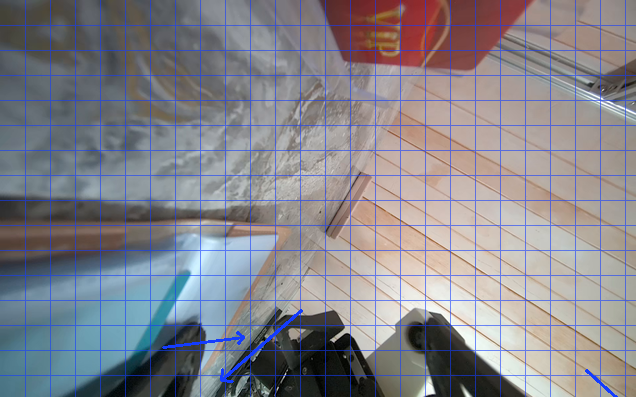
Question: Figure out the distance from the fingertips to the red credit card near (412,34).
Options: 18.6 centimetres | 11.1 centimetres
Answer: 11.1 centimetres

